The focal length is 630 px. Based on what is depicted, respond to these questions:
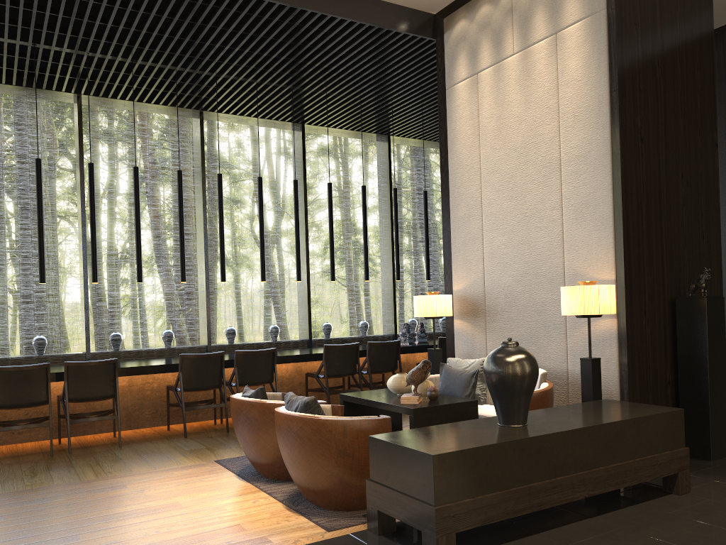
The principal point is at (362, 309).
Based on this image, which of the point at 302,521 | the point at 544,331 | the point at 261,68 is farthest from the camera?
the point at 261,68

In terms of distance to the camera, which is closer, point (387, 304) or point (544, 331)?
point (544, 331)

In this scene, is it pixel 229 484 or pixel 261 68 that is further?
pixel 261 68

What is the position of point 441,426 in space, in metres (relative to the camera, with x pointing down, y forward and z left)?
(0.67, 3.60, -0.45)

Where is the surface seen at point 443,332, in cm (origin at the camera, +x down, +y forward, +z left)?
(38, 1049, -134)

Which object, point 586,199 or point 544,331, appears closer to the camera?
point 586,199

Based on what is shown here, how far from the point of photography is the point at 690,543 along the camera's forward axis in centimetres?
306

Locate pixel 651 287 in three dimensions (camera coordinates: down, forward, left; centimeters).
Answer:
(-17, 473, -217)

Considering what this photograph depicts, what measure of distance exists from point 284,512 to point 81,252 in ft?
17.2

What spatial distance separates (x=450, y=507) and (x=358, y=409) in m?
2.30

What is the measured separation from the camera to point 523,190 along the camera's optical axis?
544cm

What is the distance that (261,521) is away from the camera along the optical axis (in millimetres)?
3634

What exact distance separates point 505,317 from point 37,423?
14.4 ft

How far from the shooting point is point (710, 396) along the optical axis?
4603mm

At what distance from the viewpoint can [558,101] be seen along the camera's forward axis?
509 centimetres

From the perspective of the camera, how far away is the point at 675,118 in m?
4.92

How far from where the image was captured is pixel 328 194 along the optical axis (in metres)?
8.03

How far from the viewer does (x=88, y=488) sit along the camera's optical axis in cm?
446

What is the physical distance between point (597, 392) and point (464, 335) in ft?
5.97

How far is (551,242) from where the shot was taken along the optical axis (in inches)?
204

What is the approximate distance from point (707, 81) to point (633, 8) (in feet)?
3.34

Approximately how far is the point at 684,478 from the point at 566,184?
2383 mm

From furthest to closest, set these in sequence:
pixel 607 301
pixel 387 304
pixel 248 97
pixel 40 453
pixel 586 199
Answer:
pixel 387 304 → pixel 248 97 → pixel 40 453 → pixel 586 199 → pixel 607 301
